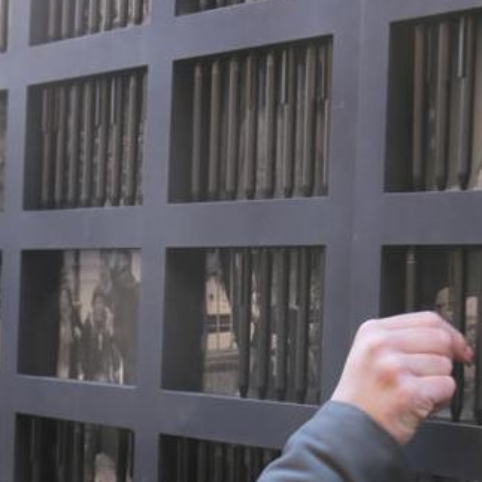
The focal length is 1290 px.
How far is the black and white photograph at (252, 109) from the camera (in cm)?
134.4
